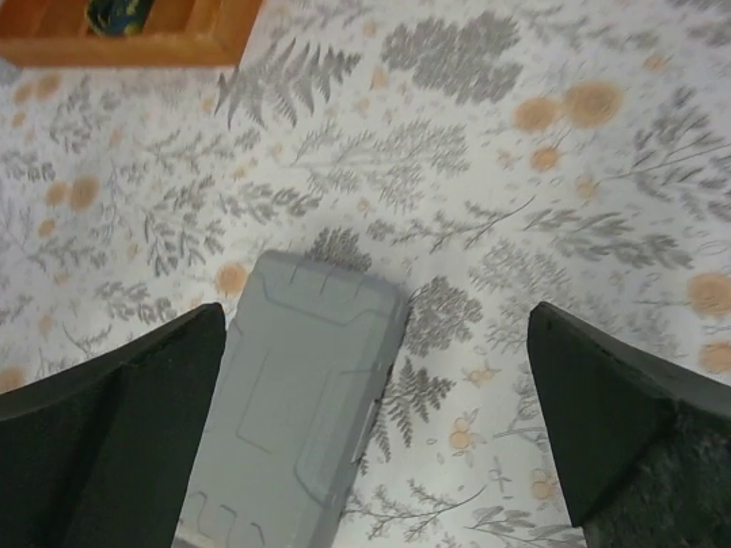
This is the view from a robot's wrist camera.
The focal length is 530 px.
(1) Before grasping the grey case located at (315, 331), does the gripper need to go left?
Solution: yes
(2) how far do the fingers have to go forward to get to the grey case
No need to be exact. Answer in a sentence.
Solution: The grey case is 4 inches ahead.
